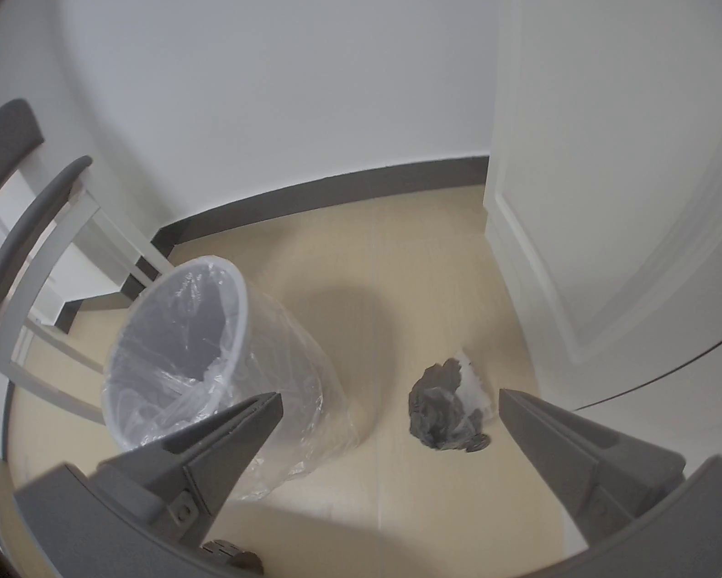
Point (x=361, y=482) — depth, in metres? I'd estimate 0.290 metres.
Compare point (x=221, y=156) with point (x=206, y=298): which one is closer to the camera? That's point (x=206, y=298).
Depth to point (x=457, y=305), please. In metres, please. I'd estimate 0.414 metres.
Which object, point (x=534, y=195) or point (x=515, y=323), has more distance to the camera? That would be point (x=515, y=323).
How far into the scene is point (x=464, y=474), counting from the camera, in metres? I'd estimate 0.263 metres.
Not the pixel distance, the real one: how far is point (x=464, y=474) from point (x=457, y=305), in metres? They're about 0.279 metres apart.
